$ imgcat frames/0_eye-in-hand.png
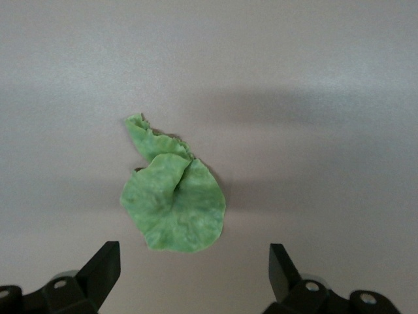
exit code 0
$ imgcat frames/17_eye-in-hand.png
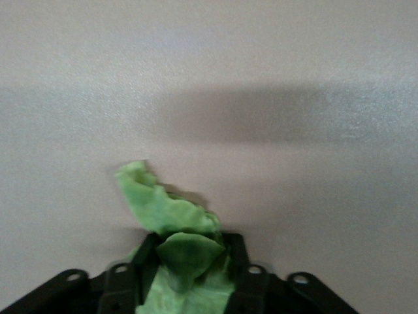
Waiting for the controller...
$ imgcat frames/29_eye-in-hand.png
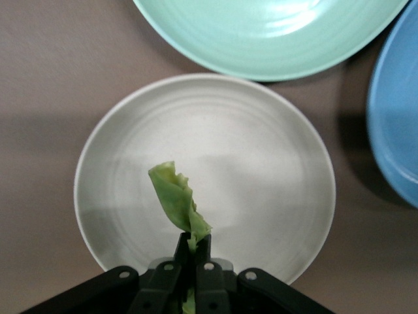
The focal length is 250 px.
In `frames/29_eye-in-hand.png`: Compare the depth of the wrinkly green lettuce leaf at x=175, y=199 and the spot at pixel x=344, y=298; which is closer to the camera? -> Should be the wrinkly green lettuce leaf at x=175, y=199.
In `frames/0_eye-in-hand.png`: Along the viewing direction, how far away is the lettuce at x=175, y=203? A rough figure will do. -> The lettuce at x=175, y=203 sits about 258mm away.
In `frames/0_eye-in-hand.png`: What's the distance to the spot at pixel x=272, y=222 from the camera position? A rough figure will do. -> The spot at pixel x=272, y=222 sits about 270mm away.
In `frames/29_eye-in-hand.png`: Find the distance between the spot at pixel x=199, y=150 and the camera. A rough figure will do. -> Maybe 198mm.
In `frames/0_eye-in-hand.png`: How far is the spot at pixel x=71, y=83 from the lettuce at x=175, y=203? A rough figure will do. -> 149mm or so.
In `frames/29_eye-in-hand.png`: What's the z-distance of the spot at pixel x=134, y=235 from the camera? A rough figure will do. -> The spot at pixel x=134, y=235 sits about 215mm away.
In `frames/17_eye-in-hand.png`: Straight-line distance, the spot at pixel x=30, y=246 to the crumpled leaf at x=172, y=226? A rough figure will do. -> Best guess: 94mm.
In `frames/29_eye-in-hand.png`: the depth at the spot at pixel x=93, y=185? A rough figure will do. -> That's 194mm.
